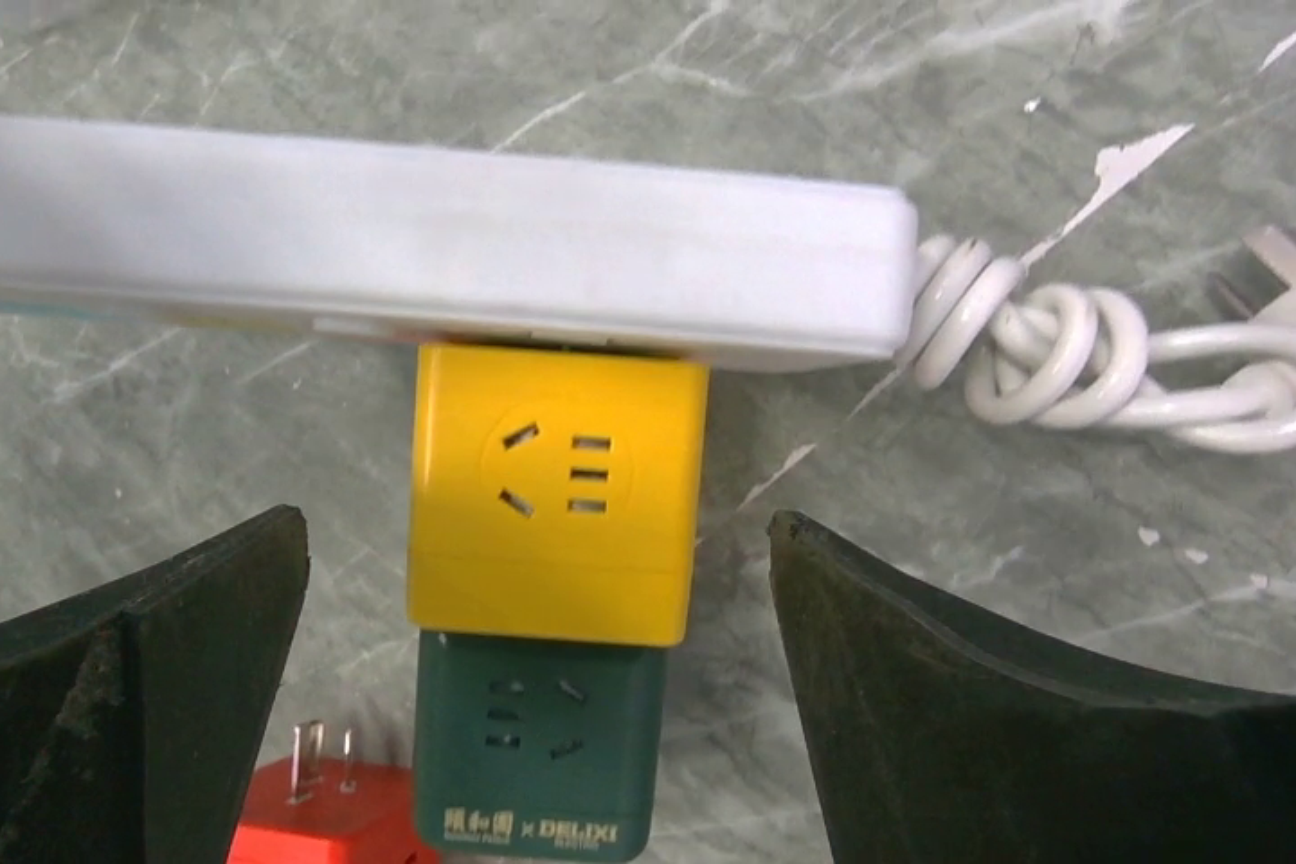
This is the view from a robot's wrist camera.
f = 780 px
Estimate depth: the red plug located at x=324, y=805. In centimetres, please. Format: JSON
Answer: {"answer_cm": 22.0}
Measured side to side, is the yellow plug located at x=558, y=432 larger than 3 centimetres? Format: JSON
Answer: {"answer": true}
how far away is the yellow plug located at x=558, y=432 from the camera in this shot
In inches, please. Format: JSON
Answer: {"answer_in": 5.9}
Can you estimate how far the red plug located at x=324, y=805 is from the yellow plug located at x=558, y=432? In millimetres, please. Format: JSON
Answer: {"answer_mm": 143}
